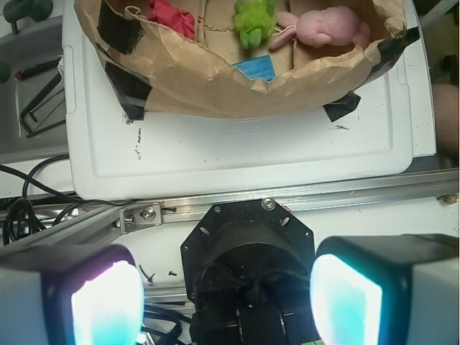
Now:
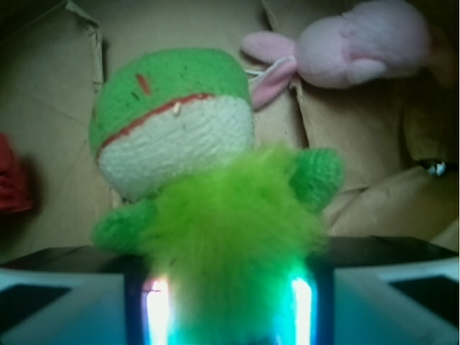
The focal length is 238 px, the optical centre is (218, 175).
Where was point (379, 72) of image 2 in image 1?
[328, 41]
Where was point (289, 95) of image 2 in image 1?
[290, 45]
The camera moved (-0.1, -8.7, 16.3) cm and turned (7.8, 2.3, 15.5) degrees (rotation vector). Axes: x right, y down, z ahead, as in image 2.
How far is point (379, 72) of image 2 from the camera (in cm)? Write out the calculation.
Same point in image 1: (328, 41)
Lens distortion: too large to triangulate
Depth by eye ≈ 9.1 cm
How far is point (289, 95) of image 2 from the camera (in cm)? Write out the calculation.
Same point in image 1: (290, 45)
Lens distortion: too large to triangulate
Depth by eye ≈ 12.0 cm
